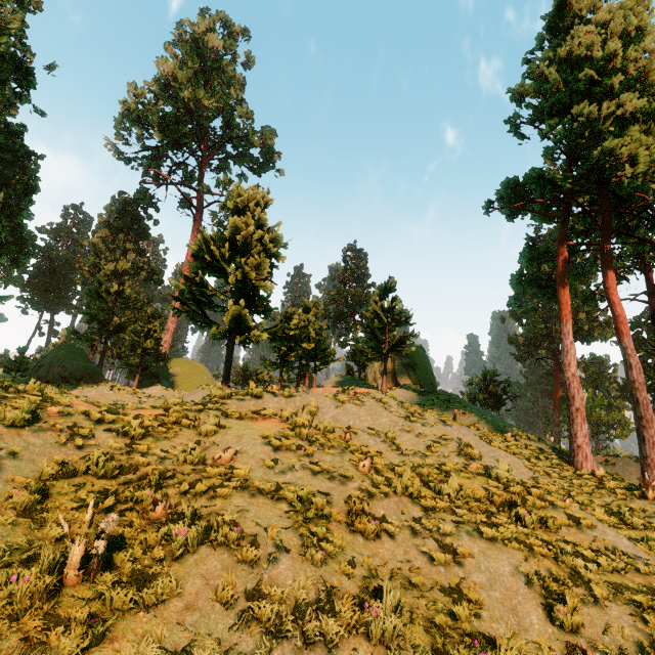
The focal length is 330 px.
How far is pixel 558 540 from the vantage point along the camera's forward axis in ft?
21.0

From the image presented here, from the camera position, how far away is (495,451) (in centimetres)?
1212

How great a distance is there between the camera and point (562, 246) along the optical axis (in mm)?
15734

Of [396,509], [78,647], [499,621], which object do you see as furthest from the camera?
[396,509]

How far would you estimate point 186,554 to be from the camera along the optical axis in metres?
4.25

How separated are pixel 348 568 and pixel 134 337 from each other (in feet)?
115

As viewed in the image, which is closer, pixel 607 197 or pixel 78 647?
pixel 78 647

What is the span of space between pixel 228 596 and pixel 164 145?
5056 centimetres

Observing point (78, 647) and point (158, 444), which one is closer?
point (78, 647)

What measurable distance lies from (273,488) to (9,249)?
3773cm

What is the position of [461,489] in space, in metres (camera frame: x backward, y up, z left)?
(-7.81, -3.87, -3.18)

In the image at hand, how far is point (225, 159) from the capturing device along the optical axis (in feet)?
160

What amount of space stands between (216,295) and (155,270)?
4038 centimetres

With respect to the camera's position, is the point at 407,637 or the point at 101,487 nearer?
the point at 407,637

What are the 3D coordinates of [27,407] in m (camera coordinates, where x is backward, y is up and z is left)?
(-6.18, -1.52, 5.67)

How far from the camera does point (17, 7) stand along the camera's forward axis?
778 inches

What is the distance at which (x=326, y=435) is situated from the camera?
891 centimetres

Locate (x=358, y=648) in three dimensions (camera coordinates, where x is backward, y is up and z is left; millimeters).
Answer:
(-3607, -3534, -344)

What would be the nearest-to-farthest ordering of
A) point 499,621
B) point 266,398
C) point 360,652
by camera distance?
point 360,652 → point 499,621 → point 266,398

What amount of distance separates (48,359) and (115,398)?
10533 millimetres

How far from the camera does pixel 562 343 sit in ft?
46.9

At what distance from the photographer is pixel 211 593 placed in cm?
381

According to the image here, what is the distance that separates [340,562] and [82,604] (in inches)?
121
